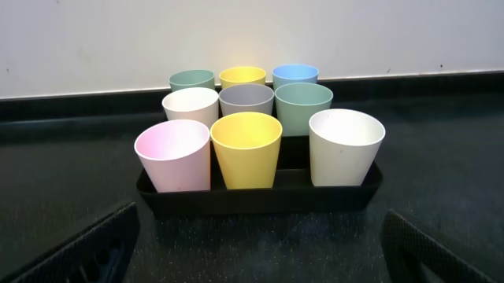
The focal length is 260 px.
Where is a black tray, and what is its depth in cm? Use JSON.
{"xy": [294, 196], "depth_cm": 27.3}
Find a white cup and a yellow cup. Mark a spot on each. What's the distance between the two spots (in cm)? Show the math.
White cup: pixel (347, 133), depth ≈ 29.6 cm
Yellow cup: pixel (246, 132), depth ≈ 30.8 cm
Gap across the image ≈ 11.8 cm
Depth gap = 30.8 − 29.6 = 1.2 cm
Distance = √(gap across the image² + depth gap²) = √(11.8² + 1.2²) = 11.9 cm
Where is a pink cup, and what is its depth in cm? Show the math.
Location: (172, 145)
Opposite edges: (170, 121), (174, 191)
Span in the image = √((174 − 170)² + (191 − 121)²) = 70 px
True span ≈ 7.8 cm
Distance from the camera = focal length × true span / span in the image = 260 × 7.8 / 70 = 29.0 cm
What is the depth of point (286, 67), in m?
0.422
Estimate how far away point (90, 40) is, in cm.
45.3
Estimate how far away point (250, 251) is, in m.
0.252
